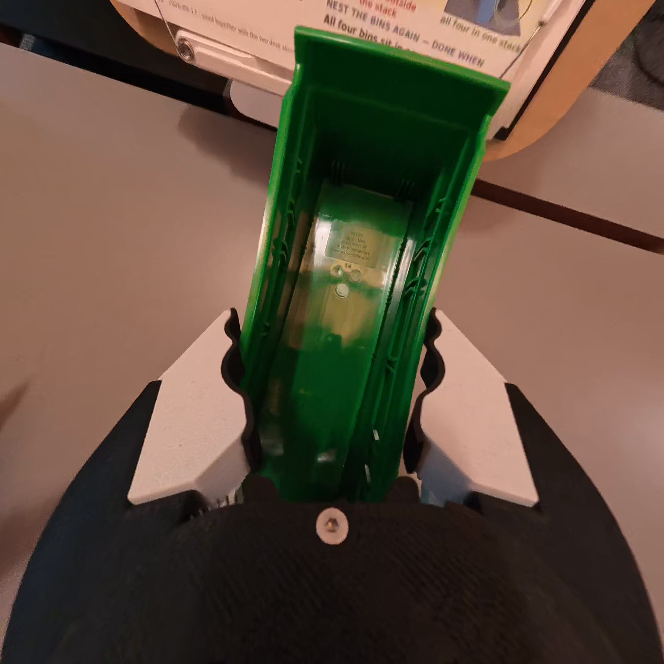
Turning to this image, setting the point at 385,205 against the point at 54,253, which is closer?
the point at 385,205

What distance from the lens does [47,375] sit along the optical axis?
271mm

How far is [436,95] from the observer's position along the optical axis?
144mm

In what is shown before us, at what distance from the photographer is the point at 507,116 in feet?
0.64

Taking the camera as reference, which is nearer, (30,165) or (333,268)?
(333,268)

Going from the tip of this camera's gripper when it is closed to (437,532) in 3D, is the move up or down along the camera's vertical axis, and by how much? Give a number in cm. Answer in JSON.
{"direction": "down", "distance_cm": 5.0}

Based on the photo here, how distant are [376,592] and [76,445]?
34.5 centimetres

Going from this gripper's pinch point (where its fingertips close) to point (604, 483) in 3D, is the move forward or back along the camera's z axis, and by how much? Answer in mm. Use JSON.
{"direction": "forward", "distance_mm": 145}

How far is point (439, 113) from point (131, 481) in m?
0.20

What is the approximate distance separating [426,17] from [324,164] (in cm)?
9.8

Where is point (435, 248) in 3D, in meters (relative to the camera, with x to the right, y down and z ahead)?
(0.053, -0.043, 0.141)

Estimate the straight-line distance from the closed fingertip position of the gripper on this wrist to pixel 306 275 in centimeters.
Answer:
6.3

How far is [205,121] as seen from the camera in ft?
0.99

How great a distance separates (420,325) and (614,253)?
1.160 ft

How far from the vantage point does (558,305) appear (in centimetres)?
31.2

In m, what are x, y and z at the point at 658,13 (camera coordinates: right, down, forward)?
(1.413, -1.375, 1.204)

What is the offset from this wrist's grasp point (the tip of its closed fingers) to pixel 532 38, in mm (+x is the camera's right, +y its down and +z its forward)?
(118, -158, 11)

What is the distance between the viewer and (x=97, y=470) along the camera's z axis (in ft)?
0.20

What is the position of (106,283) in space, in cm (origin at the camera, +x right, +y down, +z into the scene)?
(-22.8, -5.0, 28.2)

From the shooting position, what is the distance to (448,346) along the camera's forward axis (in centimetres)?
10.2

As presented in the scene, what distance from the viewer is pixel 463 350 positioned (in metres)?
0.10

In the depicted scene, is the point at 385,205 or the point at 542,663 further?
the point at 385,205

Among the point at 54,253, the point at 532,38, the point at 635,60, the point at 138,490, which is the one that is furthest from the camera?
the point at 635,60

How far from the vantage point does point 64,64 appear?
29.7 centimetres

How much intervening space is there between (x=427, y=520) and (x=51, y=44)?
0.54 meters

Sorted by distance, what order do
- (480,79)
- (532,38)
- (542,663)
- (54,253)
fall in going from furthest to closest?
(54,253) > (532,38) > (480,79) > (542,663)

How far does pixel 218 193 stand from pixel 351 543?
33.4 cm
